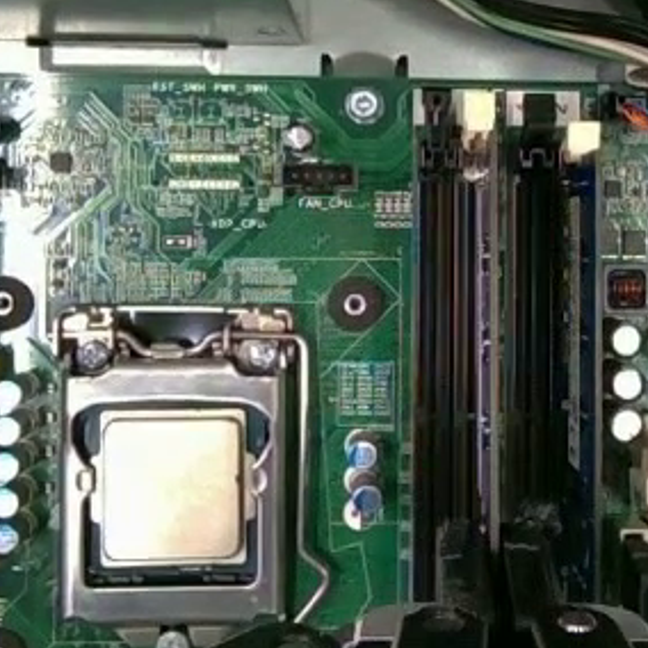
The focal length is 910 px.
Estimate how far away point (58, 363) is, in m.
0.191
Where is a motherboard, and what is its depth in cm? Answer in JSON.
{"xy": [108, 370], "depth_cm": 19.0}
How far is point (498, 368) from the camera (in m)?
0.187
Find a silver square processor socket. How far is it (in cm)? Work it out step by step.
Pixel: (174, 466)
Edge pixels: (171, 409), (171, 564)
Size in the image = 564 - 409 = 155 px
True size ≈ 3.3 cm
Depth = focal length · true size / size in the image = 910 · 3.3 / 155 = 19.4 cm
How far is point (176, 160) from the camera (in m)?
0.196
